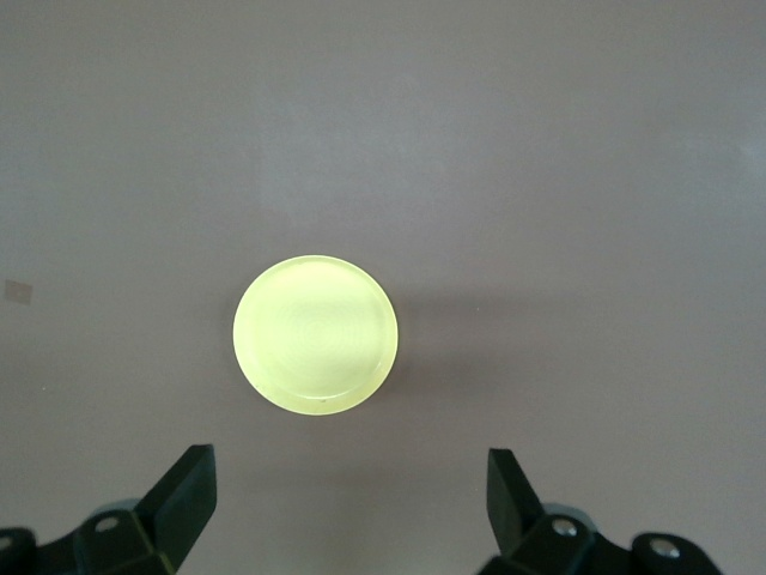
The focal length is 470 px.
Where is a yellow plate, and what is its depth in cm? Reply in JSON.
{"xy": [315, 320], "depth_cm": 53.7}
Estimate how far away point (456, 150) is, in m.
0.51
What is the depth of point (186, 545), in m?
0.13
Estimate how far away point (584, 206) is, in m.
0.53
